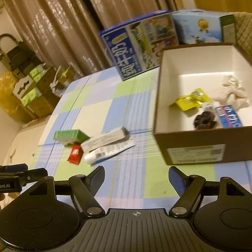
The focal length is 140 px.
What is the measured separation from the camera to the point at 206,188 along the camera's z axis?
0.075m

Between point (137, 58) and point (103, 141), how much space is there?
1.168 feet

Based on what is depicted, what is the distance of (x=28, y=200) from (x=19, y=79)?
6.284 ft

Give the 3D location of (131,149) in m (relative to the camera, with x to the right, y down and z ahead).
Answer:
(0.013, 0.059, 0.367)

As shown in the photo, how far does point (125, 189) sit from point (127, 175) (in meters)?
0.033

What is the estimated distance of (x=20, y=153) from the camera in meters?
1.191

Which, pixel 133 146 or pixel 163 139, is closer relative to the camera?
pixel 163 139

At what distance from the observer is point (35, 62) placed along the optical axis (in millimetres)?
1657

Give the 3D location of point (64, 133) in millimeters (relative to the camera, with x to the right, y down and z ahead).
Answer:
(-193, 21, 429)

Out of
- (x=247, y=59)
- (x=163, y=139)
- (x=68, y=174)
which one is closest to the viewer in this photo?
(x=163, y=139)

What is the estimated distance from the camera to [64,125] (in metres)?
0.561

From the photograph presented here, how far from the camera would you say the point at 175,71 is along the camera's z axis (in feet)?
1.544

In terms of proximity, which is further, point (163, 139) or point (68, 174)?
point (68, 174)

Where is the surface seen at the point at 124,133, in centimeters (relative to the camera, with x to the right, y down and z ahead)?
(-0.4, 1.9, 37.6)

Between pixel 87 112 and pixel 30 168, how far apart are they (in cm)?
33.4

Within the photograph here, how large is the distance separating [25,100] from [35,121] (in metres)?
0.331

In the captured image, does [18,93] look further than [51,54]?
No

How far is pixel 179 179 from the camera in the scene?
0.100 metres

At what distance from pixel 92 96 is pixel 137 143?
34.7 centimetres

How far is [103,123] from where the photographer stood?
47.1cm

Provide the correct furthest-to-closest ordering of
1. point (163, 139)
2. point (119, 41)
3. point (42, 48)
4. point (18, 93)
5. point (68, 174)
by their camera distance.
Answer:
point (42, 48) → point (18, 93) → point (119, 41) → point (68, 174) → point (163, 139)

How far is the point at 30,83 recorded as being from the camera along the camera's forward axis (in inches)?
53.08

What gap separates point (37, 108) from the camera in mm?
1262
